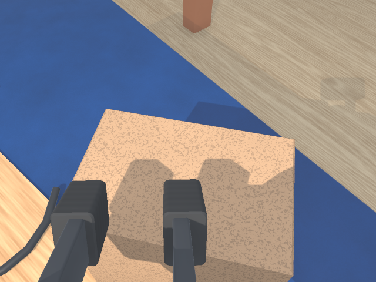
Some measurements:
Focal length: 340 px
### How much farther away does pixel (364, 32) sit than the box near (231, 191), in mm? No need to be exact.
Around 1541 millimeters deeper.

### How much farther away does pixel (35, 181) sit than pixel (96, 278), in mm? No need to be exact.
Around 61 millimeters deeper.

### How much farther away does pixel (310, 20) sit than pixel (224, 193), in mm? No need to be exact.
Around 1598 millimeters deeper.

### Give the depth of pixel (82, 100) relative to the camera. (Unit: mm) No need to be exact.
Approximately 286 millimeters.

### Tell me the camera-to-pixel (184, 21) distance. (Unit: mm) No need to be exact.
Pixel (184, 21) sits about 1652 millimeters away.

